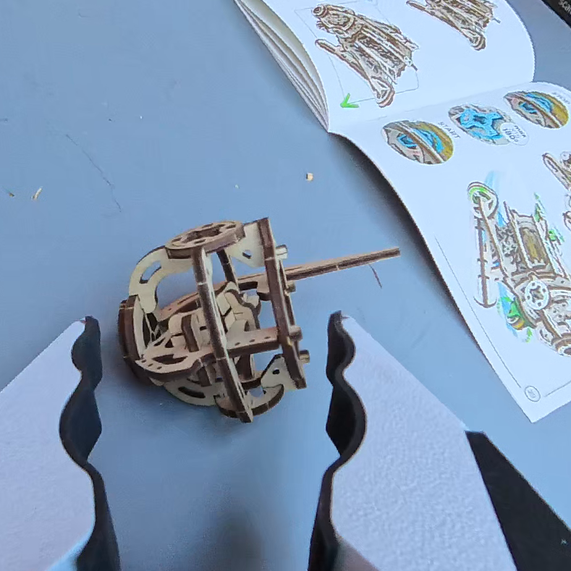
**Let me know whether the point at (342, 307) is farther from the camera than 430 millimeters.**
No

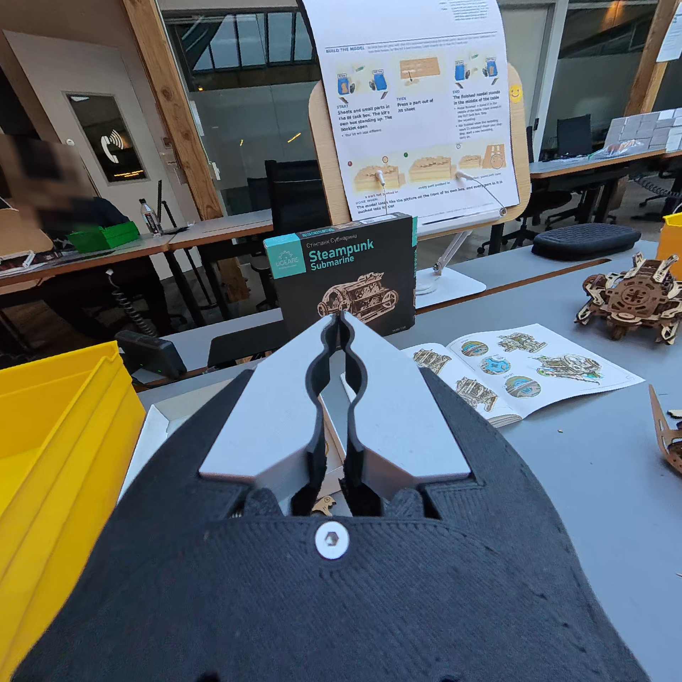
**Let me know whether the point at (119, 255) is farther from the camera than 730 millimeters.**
Yes

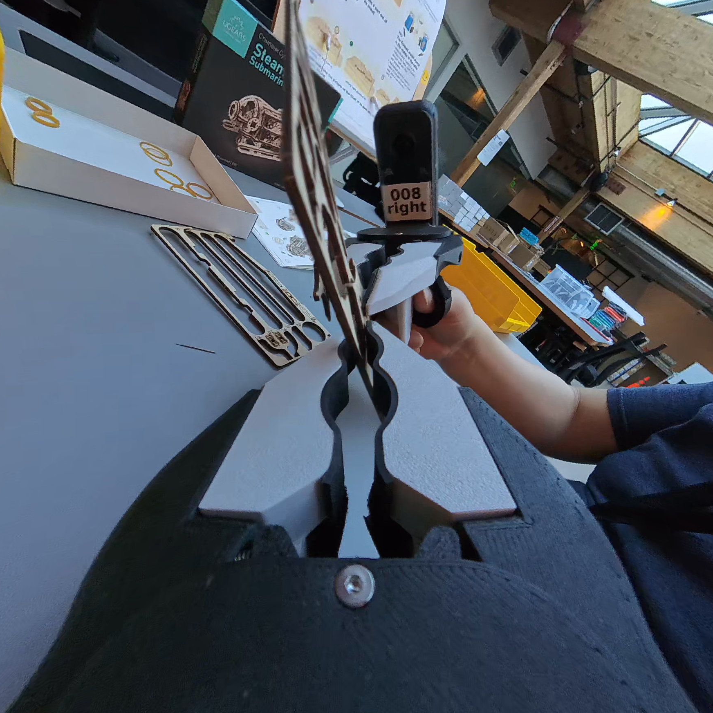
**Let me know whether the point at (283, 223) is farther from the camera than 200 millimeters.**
Yes

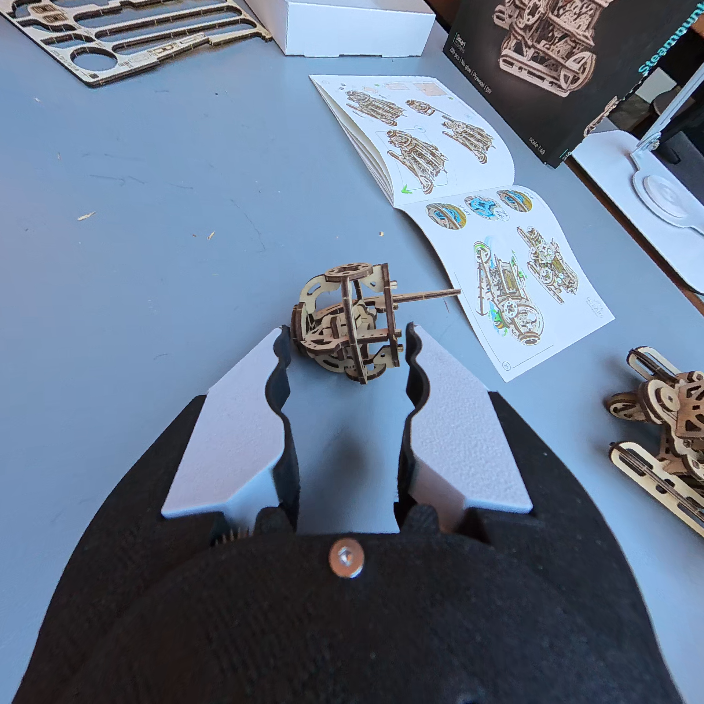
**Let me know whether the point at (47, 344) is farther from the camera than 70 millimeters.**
Yes

